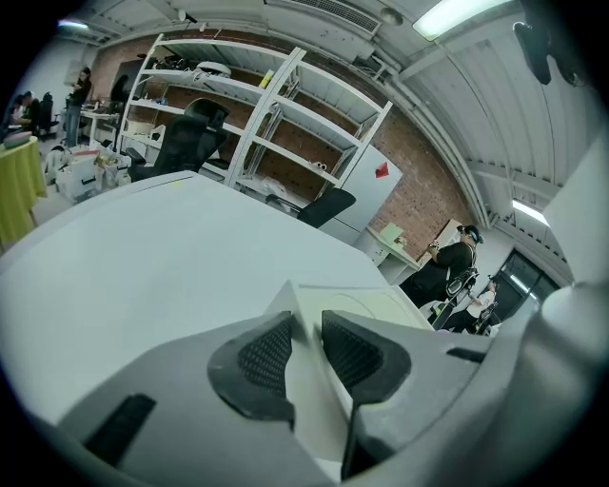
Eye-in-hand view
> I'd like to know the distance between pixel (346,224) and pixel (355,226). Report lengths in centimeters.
11.4 centimeters
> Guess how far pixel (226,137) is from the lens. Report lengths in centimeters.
91.0 centimeters
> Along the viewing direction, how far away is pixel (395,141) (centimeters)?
172.9 centimeters
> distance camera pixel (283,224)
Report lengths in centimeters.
43.7 centimeters
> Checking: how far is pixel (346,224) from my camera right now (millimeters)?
1663 millimeters
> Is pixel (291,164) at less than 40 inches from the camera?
no
